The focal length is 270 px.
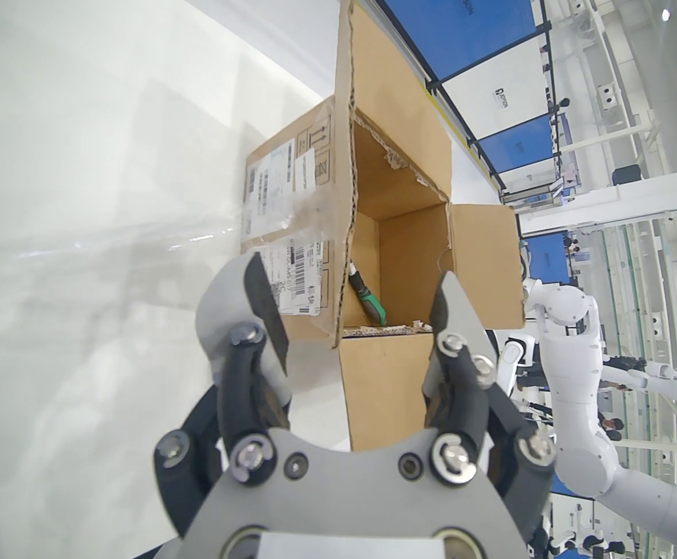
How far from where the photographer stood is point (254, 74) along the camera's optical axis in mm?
383

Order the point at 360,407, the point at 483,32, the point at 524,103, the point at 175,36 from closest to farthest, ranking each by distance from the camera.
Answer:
1. the point at 360,407
2. the point at 175,36
3. the point at 483,32
4. the point at 524,103

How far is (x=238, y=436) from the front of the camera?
0.068 meters

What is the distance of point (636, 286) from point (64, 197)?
25.091ft

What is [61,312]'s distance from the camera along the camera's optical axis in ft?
0.728

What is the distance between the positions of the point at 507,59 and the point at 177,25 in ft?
10.213

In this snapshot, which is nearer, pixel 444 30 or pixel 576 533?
pixel 444 30

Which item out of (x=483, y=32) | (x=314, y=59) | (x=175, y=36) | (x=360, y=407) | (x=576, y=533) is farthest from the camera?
(x=576, y=533)

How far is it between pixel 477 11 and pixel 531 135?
2.085m

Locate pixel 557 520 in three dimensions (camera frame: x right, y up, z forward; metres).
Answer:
(3.459, -3.867, 3.829)

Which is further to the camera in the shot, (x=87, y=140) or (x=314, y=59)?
(x=314, y=59)

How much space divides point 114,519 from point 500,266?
1.908ft

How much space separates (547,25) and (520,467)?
3231 mm

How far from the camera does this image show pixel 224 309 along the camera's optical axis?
0.092 m

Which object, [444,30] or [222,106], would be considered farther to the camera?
[444,30]

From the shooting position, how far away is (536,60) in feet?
7.231

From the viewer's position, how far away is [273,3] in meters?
1.197

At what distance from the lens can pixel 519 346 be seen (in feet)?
6.519

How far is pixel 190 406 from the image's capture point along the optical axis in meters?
0.287

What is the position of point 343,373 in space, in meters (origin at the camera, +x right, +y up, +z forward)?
(0.005, -0.074, 0.218)

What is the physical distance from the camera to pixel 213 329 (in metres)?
0.090

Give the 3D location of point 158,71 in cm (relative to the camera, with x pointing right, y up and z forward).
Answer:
(-19.7, 22.7, 28.8)

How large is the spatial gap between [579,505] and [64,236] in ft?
21.795
